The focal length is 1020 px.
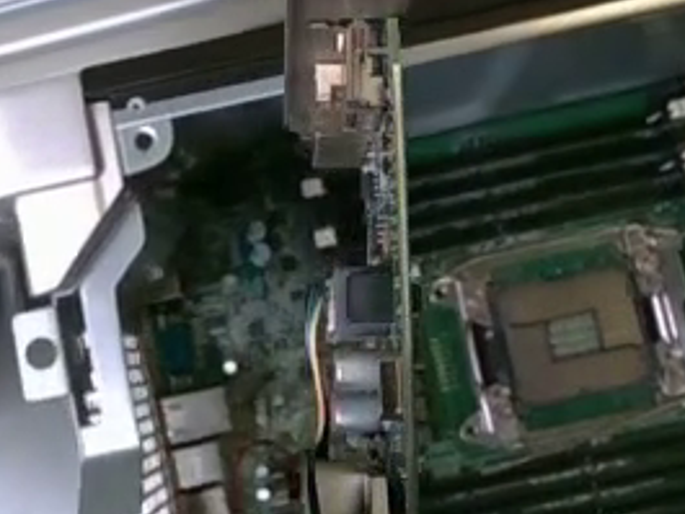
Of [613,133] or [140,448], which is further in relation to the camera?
[613,133]

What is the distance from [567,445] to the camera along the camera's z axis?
0.403m

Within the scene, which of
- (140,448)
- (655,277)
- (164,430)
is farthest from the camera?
(655,277)

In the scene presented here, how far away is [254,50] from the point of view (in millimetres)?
267

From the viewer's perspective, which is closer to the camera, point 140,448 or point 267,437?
point 140,448

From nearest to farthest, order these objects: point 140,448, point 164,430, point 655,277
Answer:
1. point 140,448
2. point 164,430
3. point 655,277

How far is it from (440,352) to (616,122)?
11.6cm

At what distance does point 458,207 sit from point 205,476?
14.5 cm

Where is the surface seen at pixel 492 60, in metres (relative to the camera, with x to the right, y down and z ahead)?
(0.044, -0.058, 0.303)

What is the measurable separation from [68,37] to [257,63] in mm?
206

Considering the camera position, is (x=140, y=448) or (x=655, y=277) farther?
(x=655, y=277)

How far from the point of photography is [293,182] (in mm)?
414

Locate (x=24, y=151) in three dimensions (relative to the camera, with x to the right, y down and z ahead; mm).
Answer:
(-85, -28, 266)

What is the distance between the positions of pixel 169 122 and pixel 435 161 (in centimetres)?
16.8

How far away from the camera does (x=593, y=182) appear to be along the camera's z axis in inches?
16.25

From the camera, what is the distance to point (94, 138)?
266 mm

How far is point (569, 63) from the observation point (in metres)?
0.350

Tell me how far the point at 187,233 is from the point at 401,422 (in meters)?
0.286

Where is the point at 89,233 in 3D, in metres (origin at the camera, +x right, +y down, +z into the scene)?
(-0.067, -0.006, 0.266)

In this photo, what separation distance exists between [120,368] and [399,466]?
0.153 meters

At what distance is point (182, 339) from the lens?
401 mm

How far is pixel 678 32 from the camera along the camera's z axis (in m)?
0.335

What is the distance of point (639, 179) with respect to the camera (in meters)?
0.412
